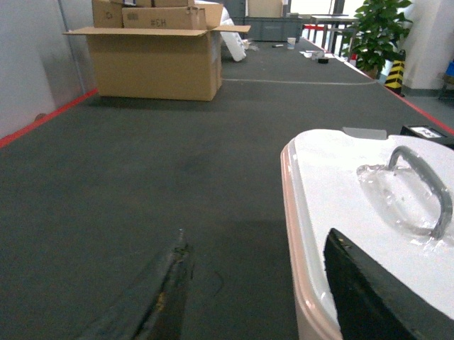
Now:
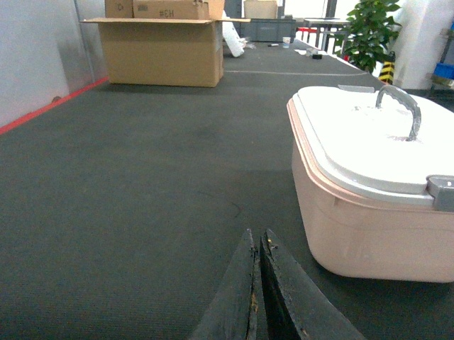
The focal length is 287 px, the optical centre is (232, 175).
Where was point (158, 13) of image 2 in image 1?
[149, 23]
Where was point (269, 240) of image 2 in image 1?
on the gripper
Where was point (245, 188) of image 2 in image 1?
[232, 247]
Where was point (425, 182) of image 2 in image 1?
out of view
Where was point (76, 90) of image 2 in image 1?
[64, 104]
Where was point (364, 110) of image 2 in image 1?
[374, 171]
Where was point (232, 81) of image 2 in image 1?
[230, 93]
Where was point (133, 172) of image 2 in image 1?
[106, 222]
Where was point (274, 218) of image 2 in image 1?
[262, 297]
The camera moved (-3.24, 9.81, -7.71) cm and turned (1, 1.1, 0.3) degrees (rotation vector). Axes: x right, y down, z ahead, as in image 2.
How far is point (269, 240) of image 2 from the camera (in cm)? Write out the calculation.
Match in image 1: it moves with the camera, so can't triangulate
Depth by eye: about 9.0 cm
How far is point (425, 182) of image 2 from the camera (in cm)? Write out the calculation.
Match in image 1: out of view, so can't triangulate
Depth by eye: about 24.2 cm
